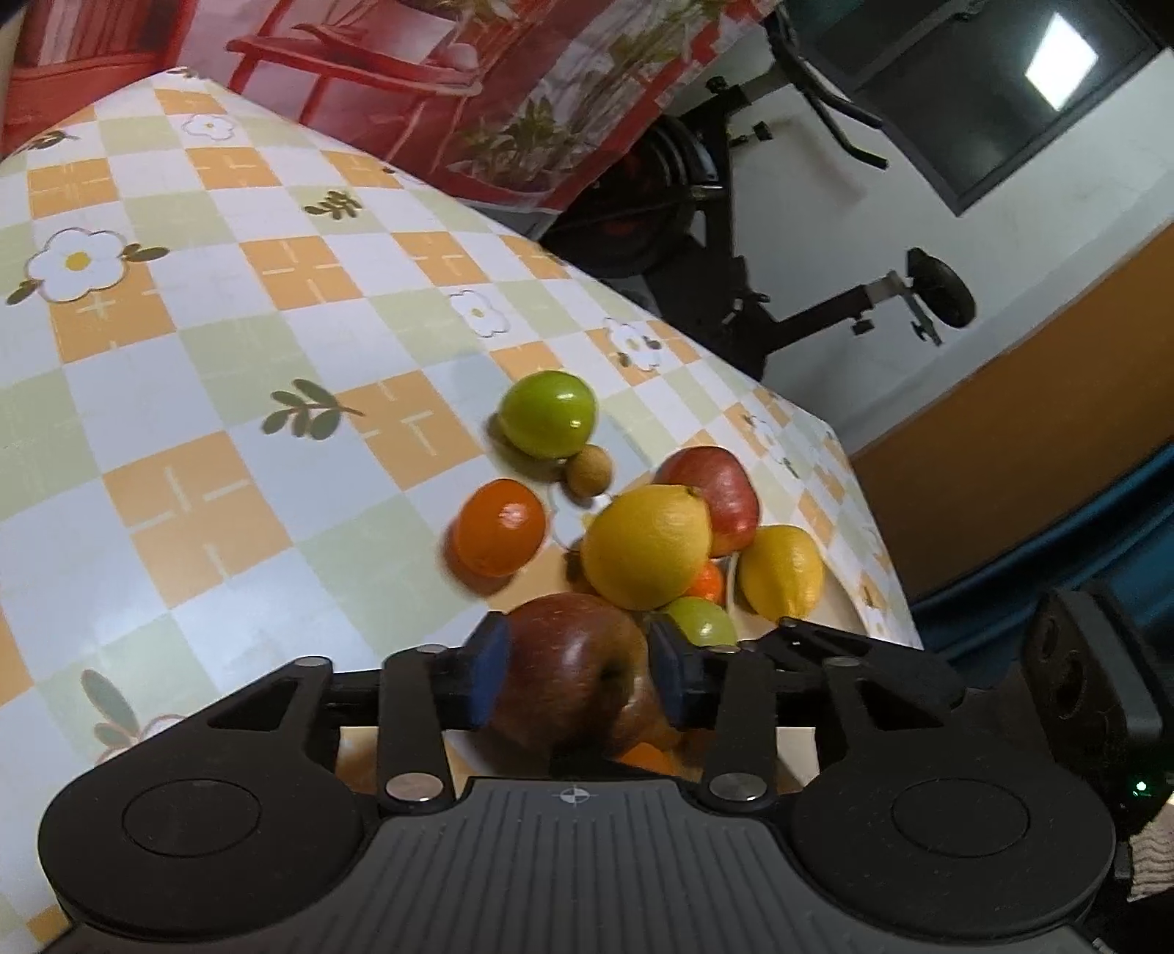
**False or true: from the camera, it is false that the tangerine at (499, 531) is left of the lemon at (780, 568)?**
False

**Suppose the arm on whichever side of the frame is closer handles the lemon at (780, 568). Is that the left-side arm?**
No

